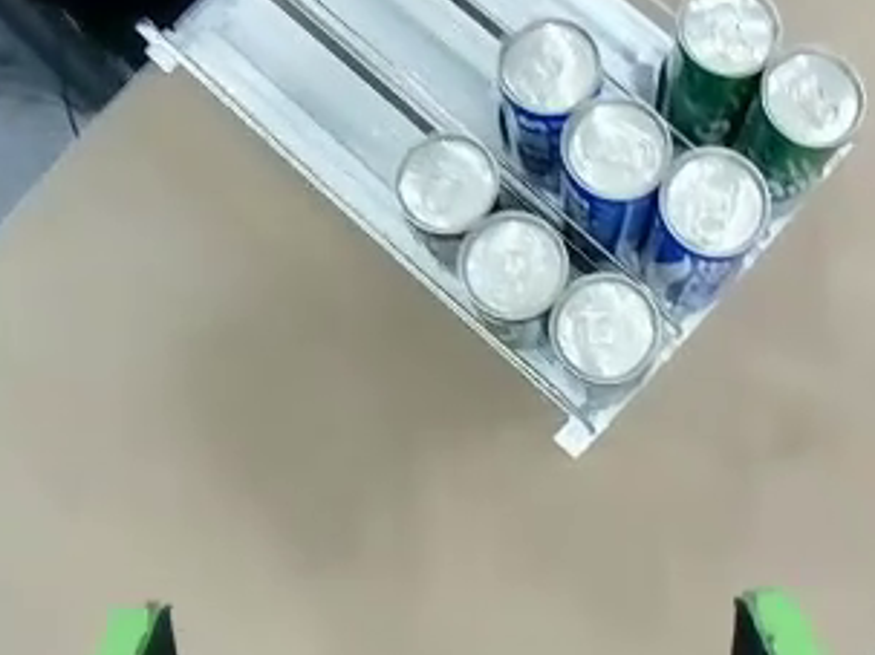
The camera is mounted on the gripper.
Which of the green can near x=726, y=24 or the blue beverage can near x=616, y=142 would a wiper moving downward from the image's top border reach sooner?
the green can
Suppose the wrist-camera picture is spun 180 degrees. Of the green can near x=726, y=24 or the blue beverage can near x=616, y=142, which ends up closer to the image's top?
the blue beverage can
